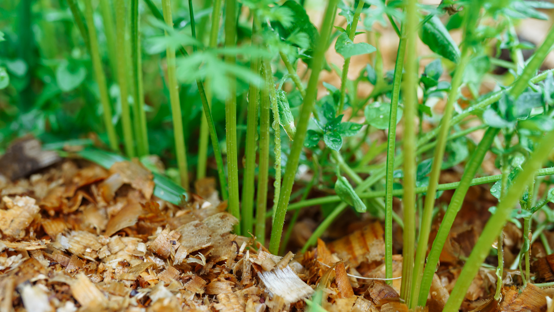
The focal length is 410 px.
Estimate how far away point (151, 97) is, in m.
0.328
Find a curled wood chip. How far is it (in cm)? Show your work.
Location: (284, 282)
Edge pixels: (257, 257), (306, 297)
Size in the image = sqrt((306 - 257)^2 + (297 - 257)^2) = 63 px
Physical size ≈ 2.7 cm
Distance from the camera = focal length * physical size / size in the image = 410 * 2.7 / 63 = 17.6 cm
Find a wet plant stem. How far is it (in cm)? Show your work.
Location: (435, 177)
Edge pixels: (408, 306), (464, 46)
Size in the image = sqrt((464 - 408)^2 + (306 - 46)^2) = 266 px
Physical size ≈ 9.7 cm
Distance from the camera = focal length * physical size / size in the image = 410 * 9.7 / 266 = 15.0 cm
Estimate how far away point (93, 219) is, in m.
0.229
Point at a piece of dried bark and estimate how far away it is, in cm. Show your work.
Location: (360, 245)
Edge pixels: (331, 251), (382, 239)
Size in the image = sqrt((382 - 331)^2 + (251 - 239)^2) = 52 px
Physical size ≈ 3.0 cm
Distance from the camera = focal length * physical size / size in the image = 410 * 3.0 / 52 = 23.7 cm
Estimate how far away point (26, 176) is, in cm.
26.7
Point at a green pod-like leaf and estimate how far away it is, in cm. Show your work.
Location: (286, 115)
Edge pixels: (279, 90), (292, 140)
Size in the image = sqrt((292 - 279)^2 + (140 - 90)^2) = 52 px
Physical size ≈ 2.2 cm
Distance from the camera = focal length * physical size / size in the image = 410 * 2.2 / 52 = 17.3 cm
